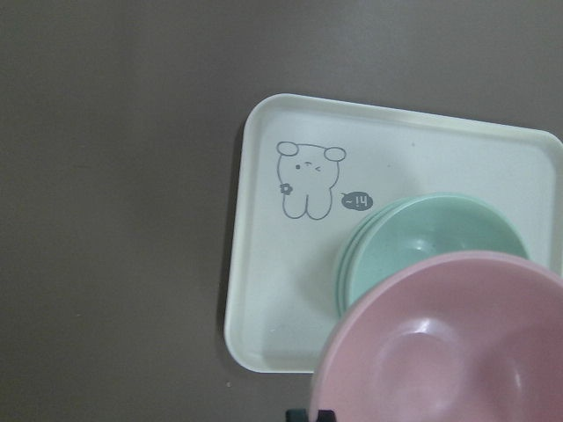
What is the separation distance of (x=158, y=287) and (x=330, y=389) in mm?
171

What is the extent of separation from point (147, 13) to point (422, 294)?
0.934 ft

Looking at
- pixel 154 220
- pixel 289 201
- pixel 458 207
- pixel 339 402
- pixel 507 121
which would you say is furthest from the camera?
pixel 507 121

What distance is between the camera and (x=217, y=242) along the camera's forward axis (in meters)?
0.325

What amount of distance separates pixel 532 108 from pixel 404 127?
13.5 centimetres

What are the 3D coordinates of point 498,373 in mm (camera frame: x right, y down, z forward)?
(114, 84, 215)

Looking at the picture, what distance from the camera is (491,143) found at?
373 millimetres

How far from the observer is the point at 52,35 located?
303 mm

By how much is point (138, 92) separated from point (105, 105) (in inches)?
1.05

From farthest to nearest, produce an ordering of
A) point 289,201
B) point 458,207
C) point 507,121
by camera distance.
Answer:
point 507,121 → point 289,201 → point 458,207

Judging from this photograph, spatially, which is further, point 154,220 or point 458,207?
point 154,220

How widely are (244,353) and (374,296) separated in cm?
17.5

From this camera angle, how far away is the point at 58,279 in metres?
0.301

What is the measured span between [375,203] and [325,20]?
0.525 ft

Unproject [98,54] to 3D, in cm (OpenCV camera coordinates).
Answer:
(-13.9, -12.0, 30.9)

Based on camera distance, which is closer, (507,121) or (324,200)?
(324,200)

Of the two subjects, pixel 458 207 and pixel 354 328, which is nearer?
pixel 354 328

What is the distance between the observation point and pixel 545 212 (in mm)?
385

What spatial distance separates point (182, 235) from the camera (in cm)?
31.9

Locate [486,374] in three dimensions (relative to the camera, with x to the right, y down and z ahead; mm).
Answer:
(108, 85, 217)

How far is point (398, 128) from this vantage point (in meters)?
0.355

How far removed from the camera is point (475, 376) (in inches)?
8.60

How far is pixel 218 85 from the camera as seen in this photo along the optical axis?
1.070ft
